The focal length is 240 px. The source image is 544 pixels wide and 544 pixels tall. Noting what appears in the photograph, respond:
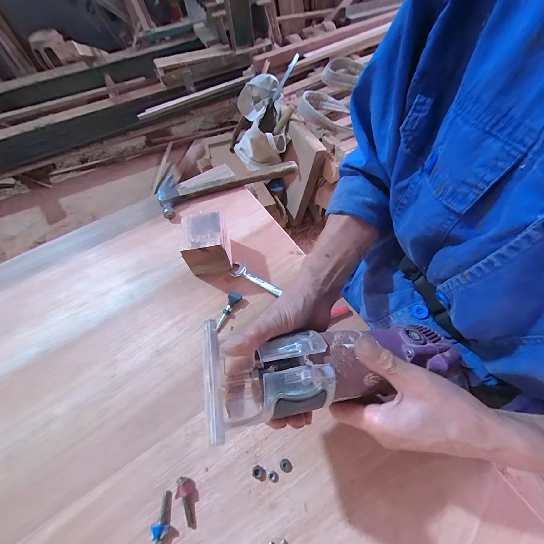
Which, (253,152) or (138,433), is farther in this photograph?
(253,152)

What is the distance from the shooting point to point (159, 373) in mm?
383

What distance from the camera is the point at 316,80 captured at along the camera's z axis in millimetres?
1599

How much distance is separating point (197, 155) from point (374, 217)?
2.298 metres

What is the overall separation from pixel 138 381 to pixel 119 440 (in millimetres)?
75

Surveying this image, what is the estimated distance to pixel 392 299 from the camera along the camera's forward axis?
1.084 ft

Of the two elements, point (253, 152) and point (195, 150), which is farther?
point (195, 150)

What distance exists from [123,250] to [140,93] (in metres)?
2.104

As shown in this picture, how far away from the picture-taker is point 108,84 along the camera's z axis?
1.912 m

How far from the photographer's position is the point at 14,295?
456 mm

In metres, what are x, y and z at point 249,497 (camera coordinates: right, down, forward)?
(-0.029, 0.284, 0.308)

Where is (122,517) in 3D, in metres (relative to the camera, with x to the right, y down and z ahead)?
(-0.186, 0.305, 0.303)

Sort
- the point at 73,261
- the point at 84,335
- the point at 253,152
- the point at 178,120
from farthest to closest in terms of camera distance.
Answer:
1. the point at 178,120
2. the point at 253,152
3. the point at 73,261
4. the point at 84,335

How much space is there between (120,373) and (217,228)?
0.914 ft

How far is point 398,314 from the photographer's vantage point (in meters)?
0.325

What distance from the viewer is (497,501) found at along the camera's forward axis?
0.294 metres

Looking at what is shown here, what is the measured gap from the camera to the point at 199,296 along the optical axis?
0.445 metres

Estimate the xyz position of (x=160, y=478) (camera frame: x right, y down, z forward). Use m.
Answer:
(-0.147, 0.271, 0.320)

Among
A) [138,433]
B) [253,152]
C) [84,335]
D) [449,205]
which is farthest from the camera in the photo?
[253,152]

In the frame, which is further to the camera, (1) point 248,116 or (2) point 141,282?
(1) point 248,116

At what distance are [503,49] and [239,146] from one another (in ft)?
5.271

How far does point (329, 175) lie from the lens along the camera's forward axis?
4.123 feet

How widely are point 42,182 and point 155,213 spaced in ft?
6.740
